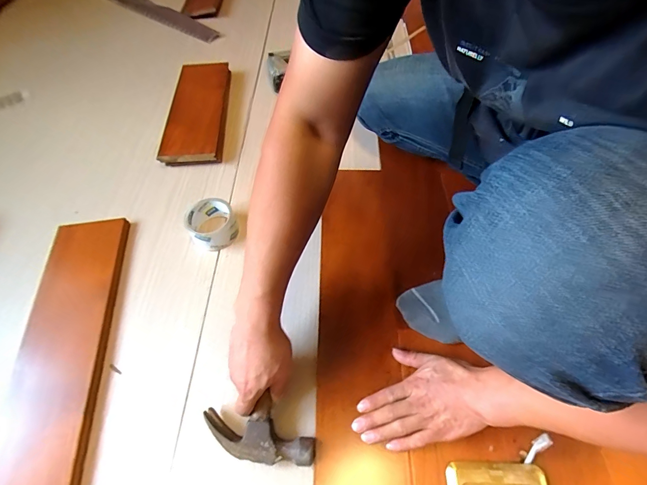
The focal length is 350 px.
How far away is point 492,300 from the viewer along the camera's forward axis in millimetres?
167

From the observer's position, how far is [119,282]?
63.5 cm

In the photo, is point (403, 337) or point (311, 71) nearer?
point (311, 71)

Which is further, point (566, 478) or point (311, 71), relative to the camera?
point (566, 478)

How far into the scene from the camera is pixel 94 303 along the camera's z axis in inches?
25.47

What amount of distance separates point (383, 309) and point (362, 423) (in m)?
0.18

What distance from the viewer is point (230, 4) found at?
1340mm

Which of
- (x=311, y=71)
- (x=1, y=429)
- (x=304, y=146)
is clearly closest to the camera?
(x=311, y=71)

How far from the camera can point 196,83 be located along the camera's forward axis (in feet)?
3.11

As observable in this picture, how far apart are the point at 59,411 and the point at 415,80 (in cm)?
80.1

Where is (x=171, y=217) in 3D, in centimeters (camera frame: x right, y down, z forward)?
(-31.7, -5.3, 72.8)

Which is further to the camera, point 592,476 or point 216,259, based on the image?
point 216,259

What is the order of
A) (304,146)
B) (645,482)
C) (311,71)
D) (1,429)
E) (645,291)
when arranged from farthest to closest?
(1,429) > (645,482) > (304,146) > (311,71) > (645,291)

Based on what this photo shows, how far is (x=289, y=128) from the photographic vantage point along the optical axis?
0.38 meters

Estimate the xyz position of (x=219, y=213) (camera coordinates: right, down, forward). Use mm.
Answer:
(-212, -59, 709)

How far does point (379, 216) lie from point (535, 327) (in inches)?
21.22

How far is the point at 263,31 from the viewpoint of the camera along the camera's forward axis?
120.3 centimetres

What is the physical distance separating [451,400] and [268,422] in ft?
0.79

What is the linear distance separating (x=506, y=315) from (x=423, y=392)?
0.35 m

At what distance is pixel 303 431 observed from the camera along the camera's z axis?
503 millimetres

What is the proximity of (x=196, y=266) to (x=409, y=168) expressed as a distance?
486 millimetres

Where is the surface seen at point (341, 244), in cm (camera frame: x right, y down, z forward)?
(3.3, 0.4, 63.9)

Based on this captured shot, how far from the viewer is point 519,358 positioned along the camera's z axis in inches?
6.71
